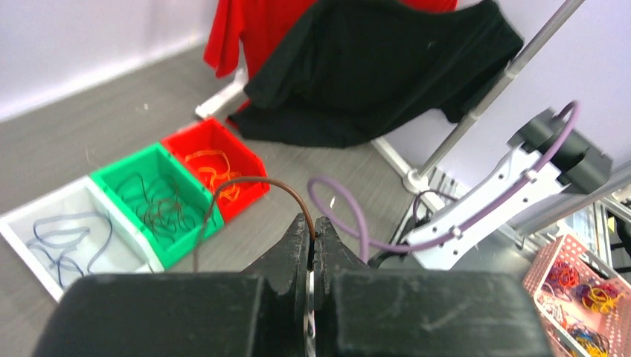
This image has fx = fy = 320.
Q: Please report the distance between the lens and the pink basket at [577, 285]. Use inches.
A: It's roughly 31.0 in from the lens.
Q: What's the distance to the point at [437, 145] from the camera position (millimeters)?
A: Approximately 867 mm.
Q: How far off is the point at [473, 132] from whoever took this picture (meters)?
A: 0.796 m or so.
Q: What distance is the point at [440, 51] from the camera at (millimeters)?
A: It's 590 mm away.
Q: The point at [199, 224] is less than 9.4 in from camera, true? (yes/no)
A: No
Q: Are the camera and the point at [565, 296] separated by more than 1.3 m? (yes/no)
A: No
